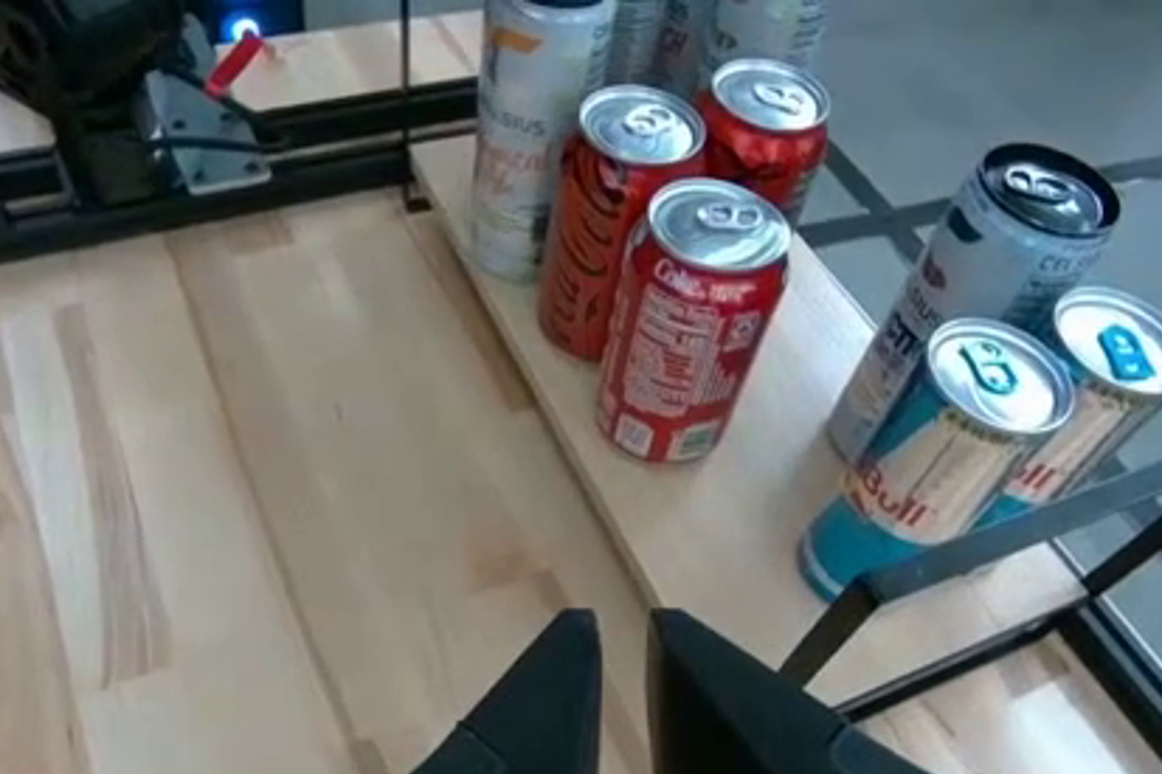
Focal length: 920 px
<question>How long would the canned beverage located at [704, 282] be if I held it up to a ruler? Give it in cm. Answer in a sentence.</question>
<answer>The physical length of the canned beverage located at [704, 282] comes to roughly 13 centimeters.</answer>
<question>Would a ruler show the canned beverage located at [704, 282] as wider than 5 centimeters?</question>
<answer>yep</answer>
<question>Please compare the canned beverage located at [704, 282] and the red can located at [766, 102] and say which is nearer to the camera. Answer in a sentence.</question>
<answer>Weighing the canned beverage located at [704, 282] against the red can located at [766, 102] for camera distance, the nearer is the canned beverage.</answer>
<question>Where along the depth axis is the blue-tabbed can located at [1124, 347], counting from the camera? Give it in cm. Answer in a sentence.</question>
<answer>The image puts the blue-tabbed can located at [1124, 347] at a depth of 33 centimeters.</answer>
